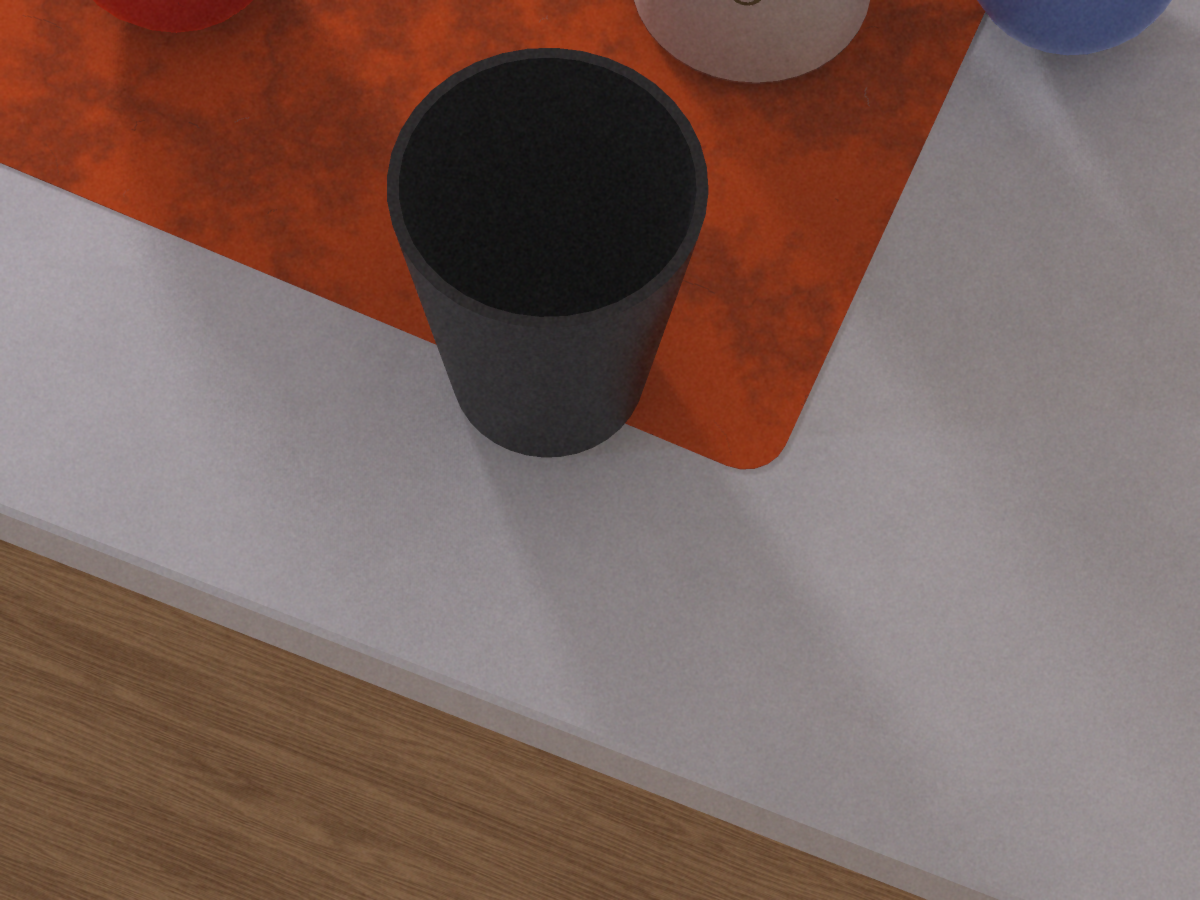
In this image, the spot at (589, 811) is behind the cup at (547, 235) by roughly ninety-two centimetres.
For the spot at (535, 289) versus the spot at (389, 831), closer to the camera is the spot at (535, 289).
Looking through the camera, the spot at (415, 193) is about sixty-two centimetres away.
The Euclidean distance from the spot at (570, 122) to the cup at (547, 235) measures five centimetres.
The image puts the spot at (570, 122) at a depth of sixty-four centimetres.
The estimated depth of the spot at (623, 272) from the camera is sixty-eight centimetres.
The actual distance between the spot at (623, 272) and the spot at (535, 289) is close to three centimetres.
